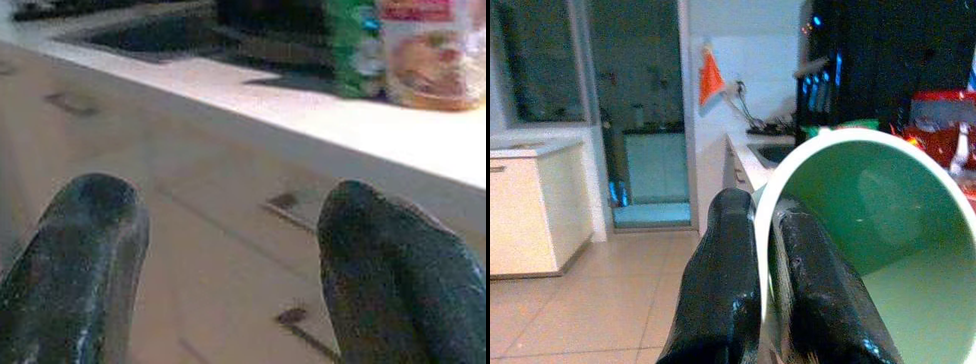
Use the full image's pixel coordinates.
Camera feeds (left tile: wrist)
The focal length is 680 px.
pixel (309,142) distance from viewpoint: 56.6 cm
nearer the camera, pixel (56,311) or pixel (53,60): Pixel (56,311)
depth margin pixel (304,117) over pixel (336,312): 50.9 cm
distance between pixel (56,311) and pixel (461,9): 52.1 cm
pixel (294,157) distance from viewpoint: 58.7 cm
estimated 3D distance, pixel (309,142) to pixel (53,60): 59.9 cm
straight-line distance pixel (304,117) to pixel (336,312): 51.6 cm
